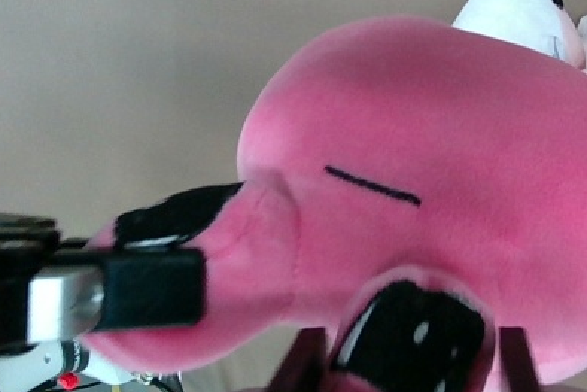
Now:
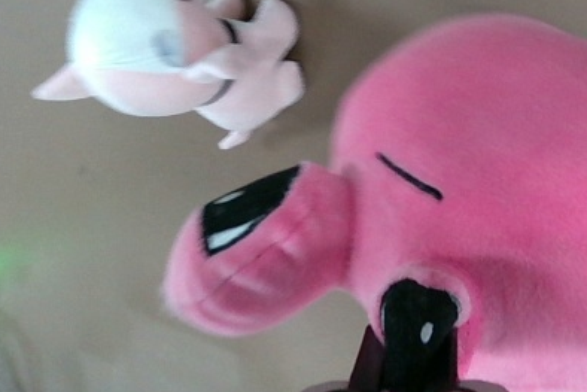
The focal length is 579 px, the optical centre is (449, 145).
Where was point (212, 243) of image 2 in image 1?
moved
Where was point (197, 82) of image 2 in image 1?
hidden
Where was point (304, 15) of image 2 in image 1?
out of view
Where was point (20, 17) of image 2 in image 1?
[301, 39]
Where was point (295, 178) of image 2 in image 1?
moved
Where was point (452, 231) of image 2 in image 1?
moved
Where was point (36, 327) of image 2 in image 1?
[260, 341]
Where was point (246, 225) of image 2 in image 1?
moved
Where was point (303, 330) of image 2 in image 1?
hidden
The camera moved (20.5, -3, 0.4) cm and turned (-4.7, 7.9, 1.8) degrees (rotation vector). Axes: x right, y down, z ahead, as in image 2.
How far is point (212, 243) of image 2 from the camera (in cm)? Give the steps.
Same point in image 1: it moved, so can't triangulate
Estimated depth ≈ 16.2 cm
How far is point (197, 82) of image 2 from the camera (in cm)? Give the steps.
Same point in image 1: hidden, so can't triangulate
Estimated depth ≈ 40.2 cm
